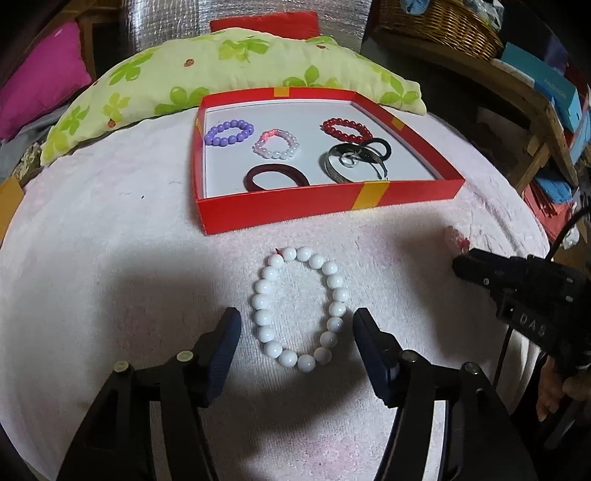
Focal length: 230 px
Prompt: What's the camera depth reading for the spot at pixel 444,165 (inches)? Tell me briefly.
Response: Approximately 8.4 inches.

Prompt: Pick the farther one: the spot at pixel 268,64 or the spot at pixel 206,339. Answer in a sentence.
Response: The farther one is the spot at pixel 268,64.

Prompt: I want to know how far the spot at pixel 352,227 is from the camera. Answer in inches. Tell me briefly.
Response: Depth: 6.6 inches.

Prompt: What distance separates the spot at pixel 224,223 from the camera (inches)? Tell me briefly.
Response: About 5.7 inches.

